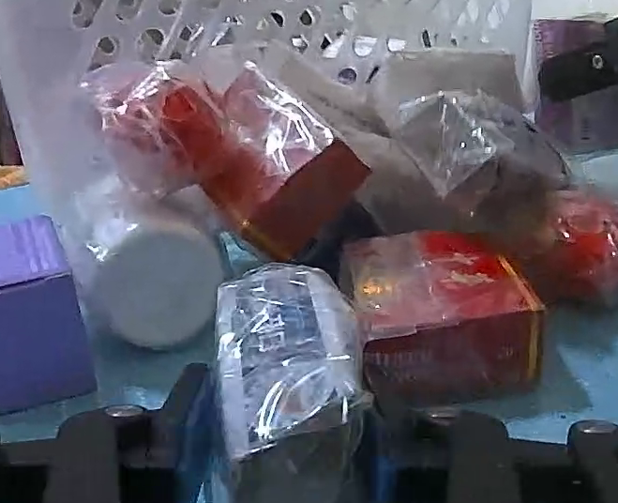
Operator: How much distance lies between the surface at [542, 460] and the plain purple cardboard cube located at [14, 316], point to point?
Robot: roughly 13.5 cm
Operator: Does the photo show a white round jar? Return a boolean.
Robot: true
